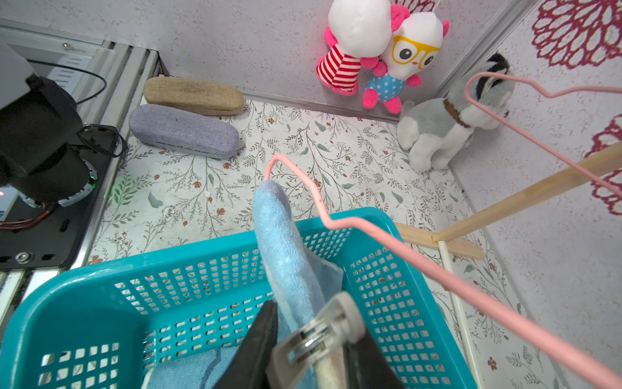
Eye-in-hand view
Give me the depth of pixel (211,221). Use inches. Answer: 12.8 in
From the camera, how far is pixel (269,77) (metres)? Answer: 0.546 m
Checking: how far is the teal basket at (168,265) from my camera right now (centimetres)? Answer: 19.4 cm
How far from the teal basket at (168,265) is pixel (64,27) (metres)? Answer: 0.531 m
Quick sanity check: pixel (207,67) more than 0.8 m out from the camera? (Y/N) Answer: N
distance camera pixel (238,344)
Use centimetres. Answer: 26.1 cm
